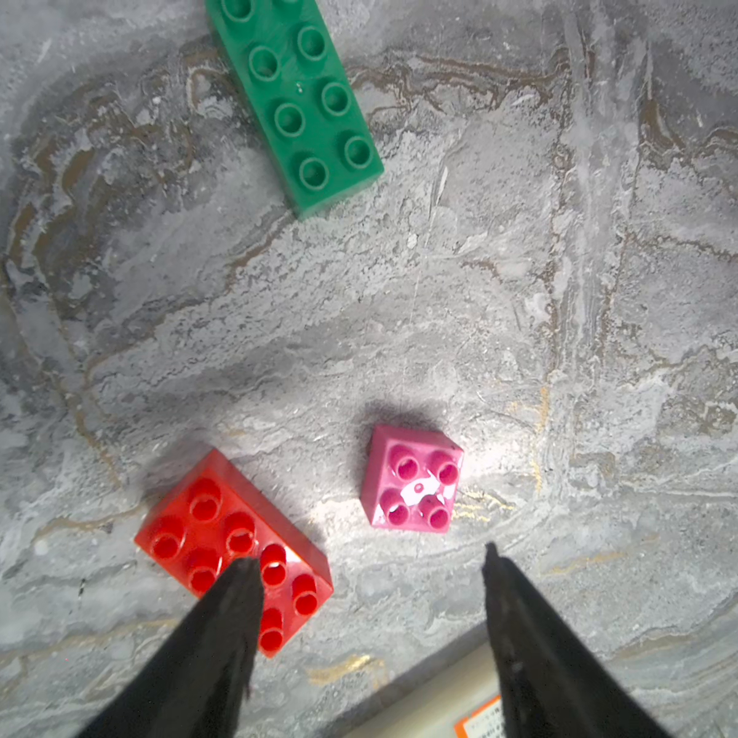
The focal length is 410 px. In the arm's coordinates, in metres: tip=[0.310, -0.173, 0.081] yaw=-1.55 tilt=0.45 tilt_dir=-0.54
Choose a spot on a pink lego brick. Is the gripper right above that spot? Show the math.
Pink lego brick: at (413, 467)
Going straight down, the gripper lands at: (330, 468)
Offset right in the picture ≈ 0.027 m
Offset up in the picture ≈ 0.005 m
Picture right, in the arm's axes = (cos(yaw), sin(yaw)) = (cos(-1.55), sin(-1.55)) = (0.021, -1.000)
Picture up, in the arm's axes = (-sin(yaw), cos(yaw)) = (1.000, 0.021)
Move = offset right * picture right + offset up * picture up = 0.027 * (0.021, -1.000) + 0.005 * (1.000, 0.021) = (0.006, -0.027) m
Target = tip + move = (0.310, -0.173) + (0.006, -0.027) = (0.316, -0.200) m
Distance to move = sqrt(0.006^2 + (-0.027)^2) = 0.028 m
Lined up (within 0.02 m)? 0.028 >= 0.02, so no
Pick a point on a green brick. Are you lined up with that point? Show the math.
Green brick: at (274, 37)
Going straight down, the gripper lands at: (330, 468)
Offset right in the picture ≈ -0.017 m
Offset up in the picture ≈ 0.138 m
Picture right, in the arm's axes = (cos(yaw), sin(yaw)) = (cos(-1.55), sin(-1.55)) = (0.021, -1.000)
Picture up, in the arm's axes = (-sin(yaw), cos(yaw)) = (1.000, 0.021)
Move = offset right * picture right + offset up * picture up = -0.017 * (0.021, -1.000) + 0.138 * (1.000, 0.021) = (0.138, 0.020) m
Target = tip + move = (0.310, -0.173) + (0.138, 0.020) = (0.448, -0.153) m
Distance to move = sqrt(0.138^2 + 0.020^2) = 0.139 m
Lined up (within 0.02 m)? 0.139 >= 0.02, so no
